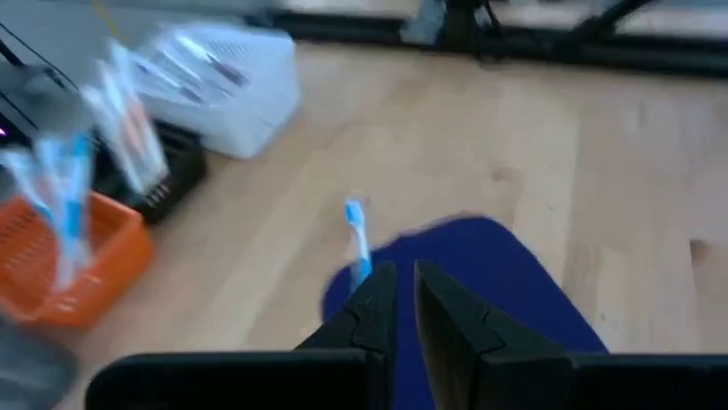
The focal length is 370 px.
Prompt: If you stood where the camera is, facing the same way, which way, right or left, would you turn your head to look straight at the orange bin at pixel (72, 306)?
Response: left

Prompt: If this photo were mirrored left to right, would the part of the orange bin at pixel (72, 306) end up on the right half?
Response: yes

